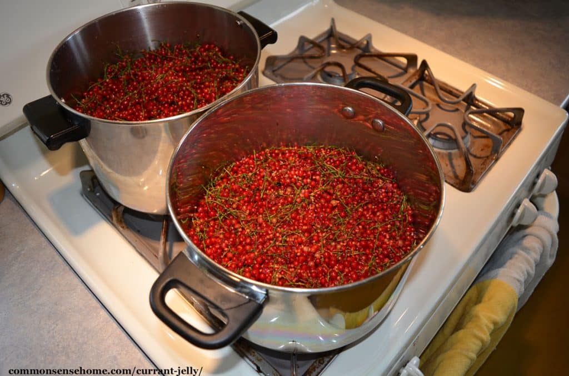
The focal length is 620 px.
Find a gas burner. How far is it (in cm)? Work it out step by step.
Position in the image: (431, 98)
Edges: (299, 41), (504, 148)
Size in pixels = sqrt((504 - 299)**2 + (148 - 41)**2) = 231 px
Actual size ~ 33.3 cm
Distance = focal length * actual size / size in pixels = 620 * 33.3 / 231 = 89.4 cm
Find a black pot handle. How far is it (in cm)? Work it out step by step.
Position in the image: (206, 296)
Edges: (157, 279), (246, 328)
Size in pixels = sqrt((246 - 157)**2 + (328 - 279)**2) = 102 px
Actual size ~ 9.2 cm
Distance = focal length * actual size / size in pixels = 620 * 9.2 / 102 = 55.9 cm
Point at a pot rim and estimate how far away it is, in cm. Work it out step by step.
Position in the image: (257, 284)
Edges: (173, 220), (444, 186)
Size in pixels = sqrt((444 - 173)**2 + (220 - 186)**2) = 273 px
Actual size ~ 24.8 cm
Distance = focal length * actual size / size in pixels = 620 * 24.8 / 273 = 56.3 cm
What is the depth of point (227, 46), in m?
0.836
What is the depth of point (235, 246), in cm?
69.2
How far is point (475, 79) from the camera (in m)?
0.924
